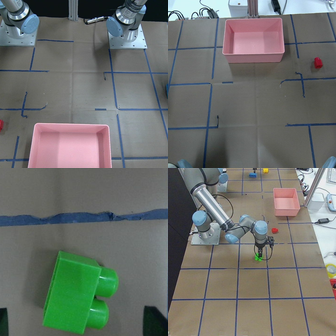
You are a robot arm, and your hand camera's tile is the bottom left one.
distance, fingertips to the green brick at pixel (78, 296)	3.1 centimeters
